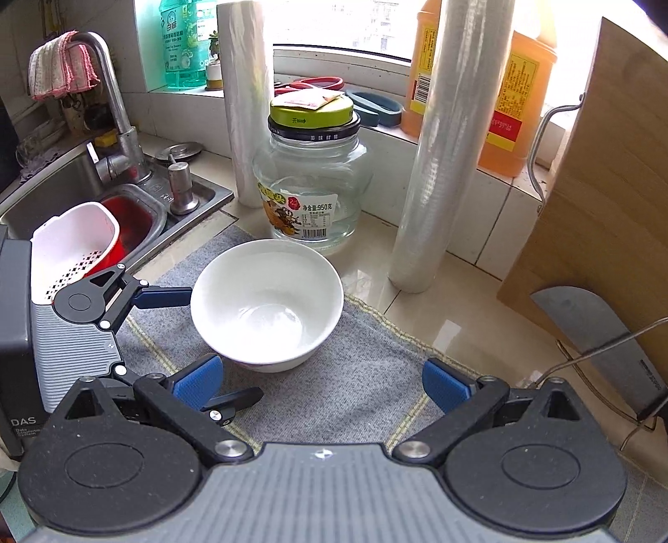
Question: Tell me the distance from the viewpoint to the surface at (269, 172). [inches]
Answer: Its depth is about 10.3 in.

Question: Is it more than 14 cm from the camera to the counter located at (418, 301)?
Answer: yes

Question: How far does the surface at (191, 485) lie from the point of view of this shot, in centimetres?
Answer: The camera is 3.9 cm from the surface at (191, 485).

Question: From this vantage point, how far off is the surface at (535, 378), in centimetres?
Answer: The surface at (535, 378) sits about 22.9 cm away.

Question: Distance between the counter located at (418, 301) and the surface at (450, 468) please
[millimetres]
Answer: About 253 mm, straight-line.

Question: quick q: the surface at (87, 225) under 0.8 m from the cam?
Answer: yes

